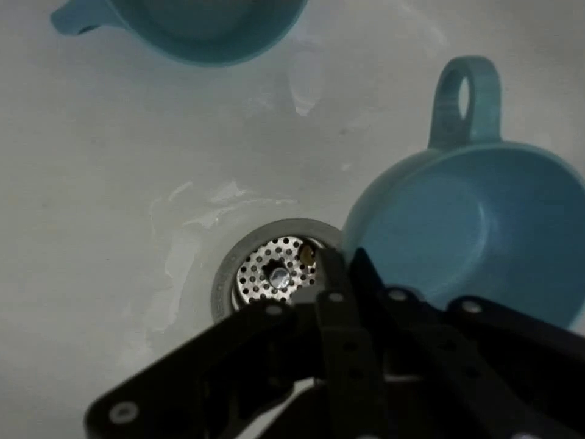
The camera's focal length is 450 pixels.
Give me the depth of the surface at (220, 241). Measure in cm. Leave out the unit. 29.0
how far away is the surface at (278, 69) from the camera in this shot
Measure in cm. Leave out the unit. 26.9
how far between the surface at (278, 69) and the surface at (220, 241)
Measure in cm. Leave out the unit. 11.3
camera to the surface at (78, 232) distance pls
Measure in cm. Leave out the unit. 26.2
